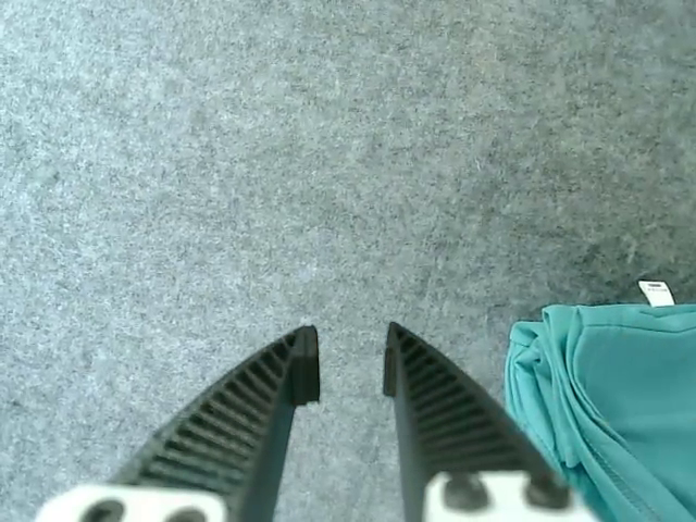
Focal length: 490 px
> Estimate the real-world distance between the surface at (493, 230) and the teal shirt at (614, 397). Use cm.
Roughly 10.4 cm.
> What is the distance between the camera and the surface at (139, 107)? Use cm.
Roughly 30.6 cm.
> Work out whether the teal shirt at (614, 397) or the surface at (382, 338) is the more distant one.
The surface at (382, 338).
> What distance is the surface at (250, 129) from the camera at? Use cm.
Roughly 29.7 cm.
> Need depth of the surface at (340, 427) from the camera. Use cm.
Roughly 28.4 cm.
